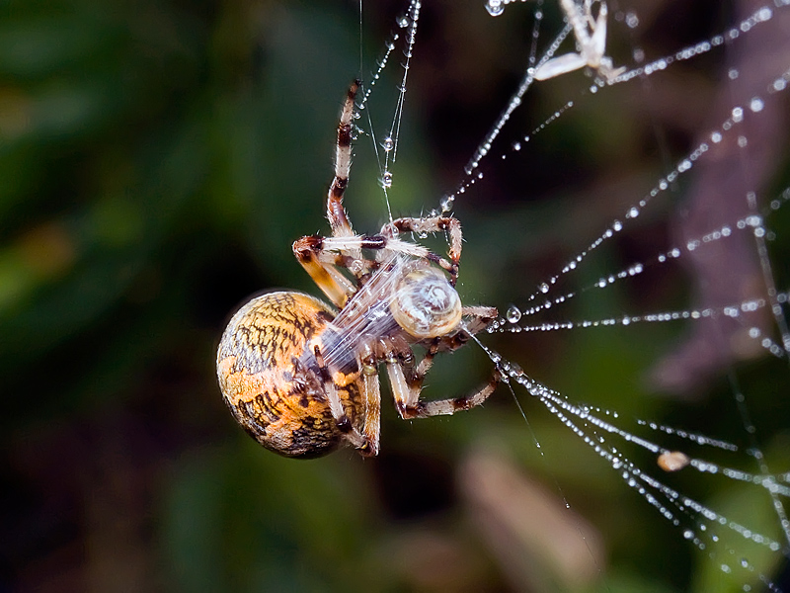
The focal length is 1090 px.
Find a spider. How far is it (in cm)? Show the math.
Location: (350, 338)
Endpoints: (264, 445), (433, 216)
Span in the image = sqrt((433 - 264)**2 + (445 - 216)**2) = 285 px
Actual span ~ 2.2 cm
Depth = focal length * actual span / span in the image = 1090 * 2.2 / 285 = 8.4 cm
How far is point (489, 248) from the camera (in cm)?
10.6
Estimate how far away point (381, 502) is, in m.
0.11
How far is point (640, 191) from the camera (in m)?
0.11
